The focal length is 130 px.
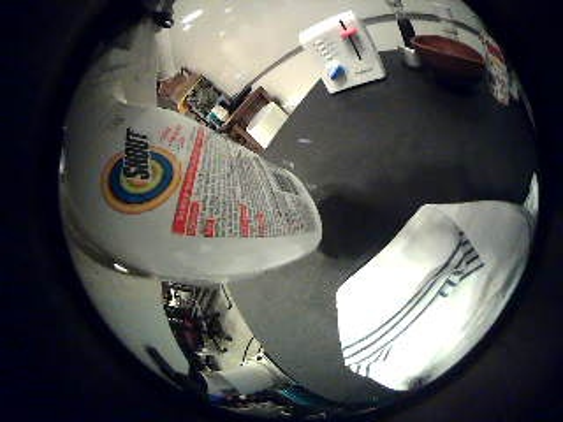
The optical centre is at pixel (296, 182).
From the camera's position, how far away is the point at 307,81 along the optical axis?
0.74m

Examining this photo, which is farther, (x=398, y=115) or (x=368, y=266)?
(x=398, y=115)

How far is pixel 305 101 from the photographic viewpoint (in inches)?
16.18

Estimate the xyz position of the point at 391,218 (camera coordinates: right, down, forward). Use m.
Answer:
(0.107, 0.048, 0.130)

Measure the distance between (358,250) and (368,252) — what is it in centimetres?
1.3

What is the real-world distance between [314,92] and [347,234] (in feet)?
1.50

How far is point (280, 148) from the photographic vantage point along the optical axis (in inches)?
13.52

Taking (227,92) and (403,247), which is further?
(227,92)

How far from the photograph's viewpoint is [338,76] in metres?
0.27

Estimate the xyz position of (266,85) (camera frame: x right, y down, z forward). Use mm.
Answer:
(-277, -779, 945)

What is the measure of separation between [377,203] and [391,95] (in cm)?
23.5

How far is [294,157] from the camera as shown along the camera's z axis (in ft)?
0.95

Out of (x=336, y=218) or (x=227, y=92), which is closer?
(x=336, y=218)

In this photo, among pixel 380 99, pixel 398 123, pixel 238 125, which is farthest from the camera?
pixel 238 125

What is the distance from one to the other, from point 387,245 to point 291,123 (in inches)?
14.72

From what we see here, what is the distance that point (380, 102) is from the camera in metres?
0.22

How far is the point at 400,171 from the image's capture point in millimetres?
148

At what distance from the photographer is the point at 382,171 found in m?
0.16

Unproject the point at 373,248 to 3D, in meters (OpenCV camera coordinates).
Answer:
(0.084, 0.080, 0.126)

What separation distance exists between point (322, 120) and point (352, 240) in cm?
26.4

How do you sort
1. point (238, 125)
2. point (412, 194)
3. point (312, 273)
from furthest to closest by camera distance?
point (238, 125), point (312, 273), point (412, 194)

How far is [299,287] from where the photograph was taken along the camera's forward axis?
0.485ft

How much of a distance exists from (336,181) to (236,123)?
963mm
